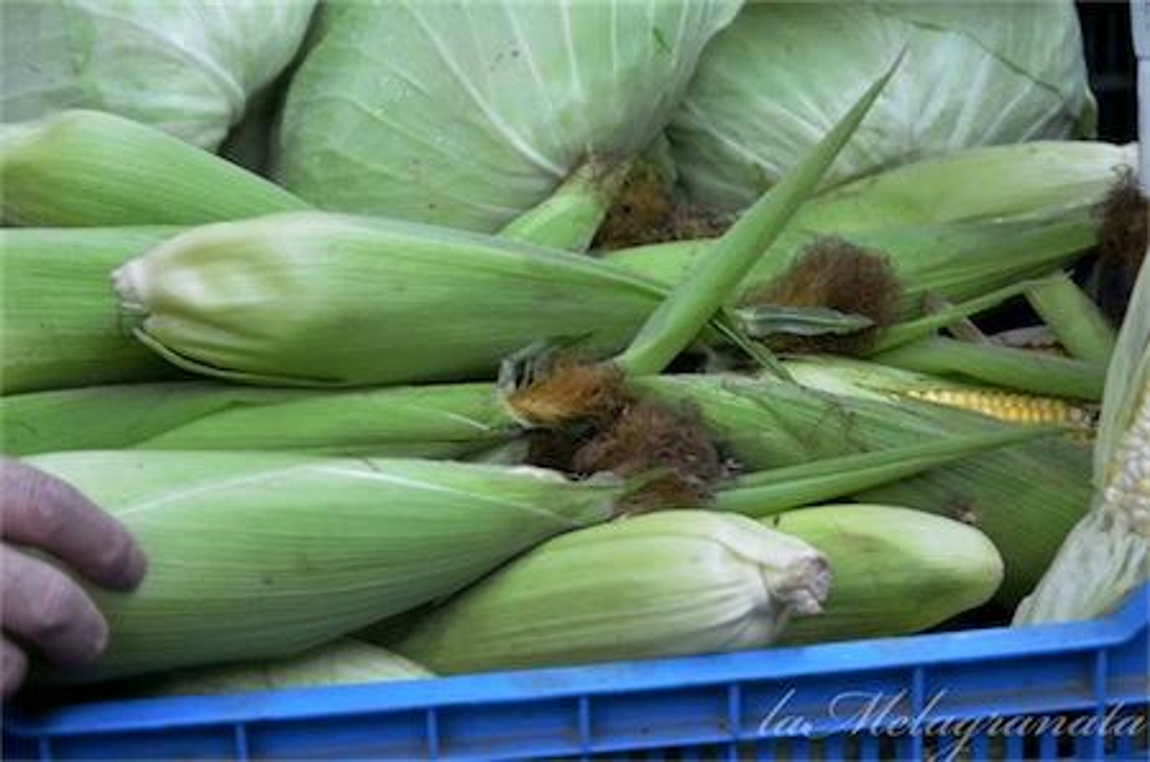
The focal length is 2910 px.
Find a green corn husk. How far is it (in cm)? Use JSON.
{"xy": [300, 545], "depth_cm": 101.8}
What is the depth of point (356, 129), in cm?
129.4
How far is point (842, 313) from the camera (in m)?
1.21
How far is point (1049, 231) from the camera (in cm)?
128.8
